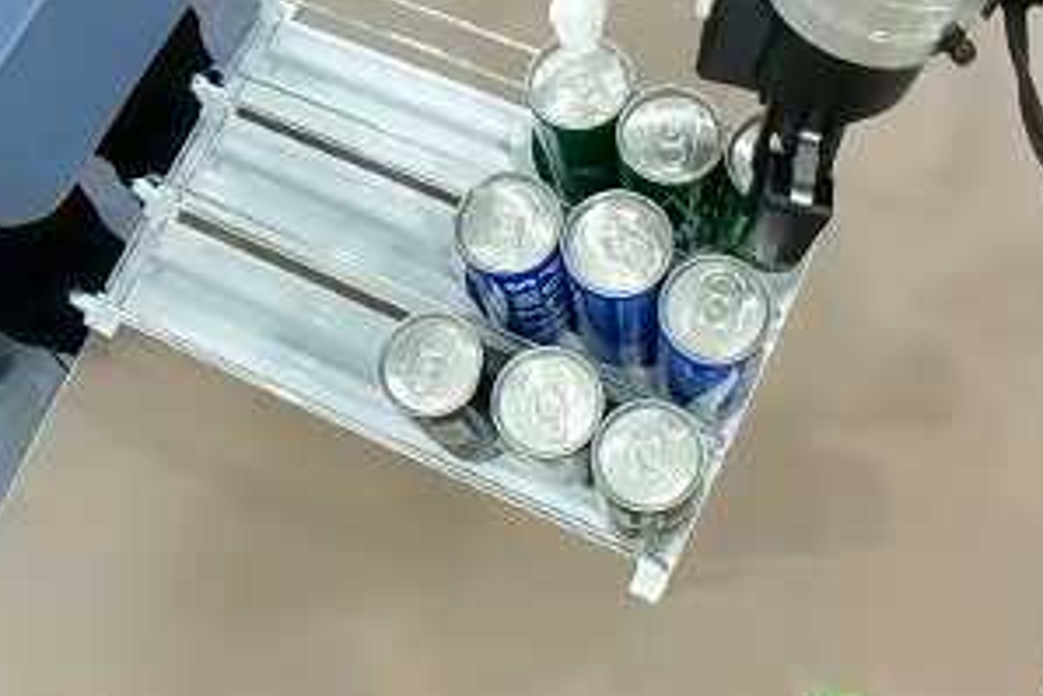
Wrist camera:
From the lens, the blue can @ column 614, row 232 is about 0.574 m away.
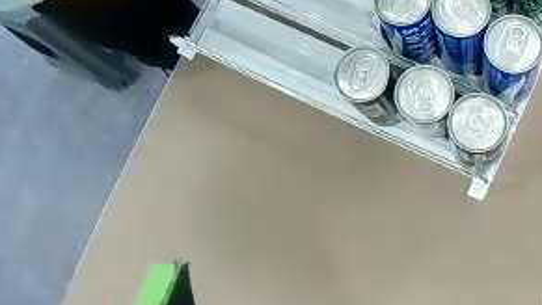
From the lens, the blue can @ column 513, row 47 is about 0.556 m away.
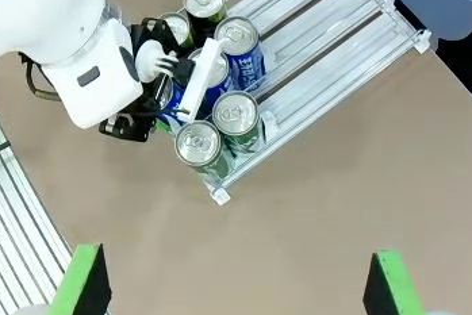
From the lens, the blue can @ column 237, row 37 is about 0.566 m away.
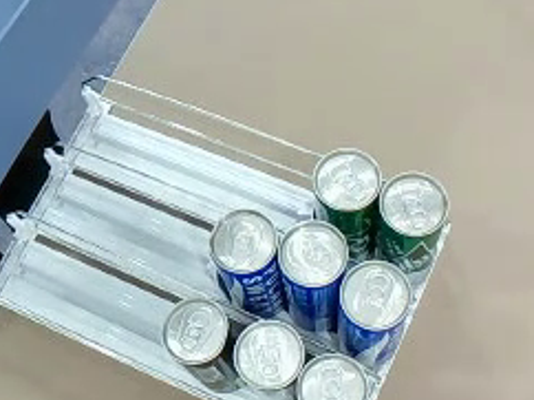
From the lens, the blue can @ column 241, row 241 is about 0.585 m away.
